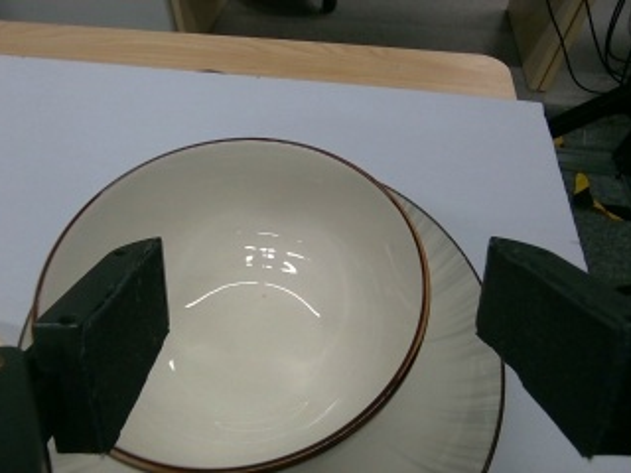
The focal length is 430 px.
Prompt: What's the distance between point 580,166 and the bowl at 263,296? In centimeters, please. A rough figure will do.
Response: 110 centimeters

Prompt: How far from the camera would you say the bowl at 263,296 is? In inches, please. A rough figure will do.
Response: 8 inches

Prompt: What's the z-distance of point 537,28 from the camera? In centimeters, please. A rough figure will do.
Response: 129 centimeters

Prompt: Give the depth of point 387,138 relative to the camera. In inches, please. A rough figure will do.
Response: 11 inches

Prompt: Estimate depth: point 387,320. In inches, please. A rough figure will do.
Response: 7 inches

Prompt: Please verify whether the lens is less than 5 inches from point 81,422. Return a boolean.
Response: true

